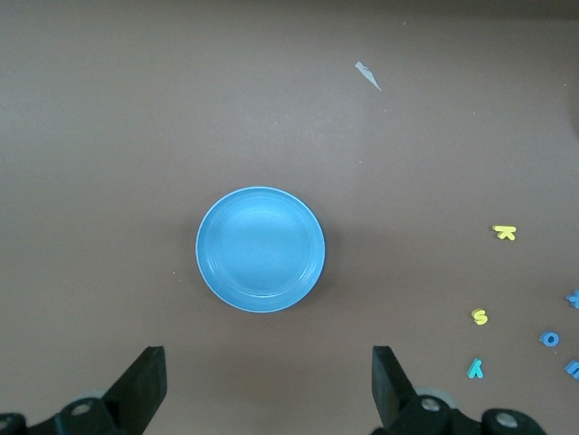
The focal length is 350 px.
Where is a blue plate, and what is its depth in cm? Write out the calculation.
Location: (260, 248)
Opposite edges: (196, 249), (324, 249)
Size in the image = 324 − 196 = 128 px
True size ≈ 19.6 cm
Distance from the camera = focal length × true size ÷ size in the image = 350 × 19.6 ÷ 128 = 53.6 cm
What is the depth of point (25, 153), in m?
0.544
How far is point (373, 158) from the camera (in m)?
0.538
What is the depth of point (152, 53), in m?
0.519
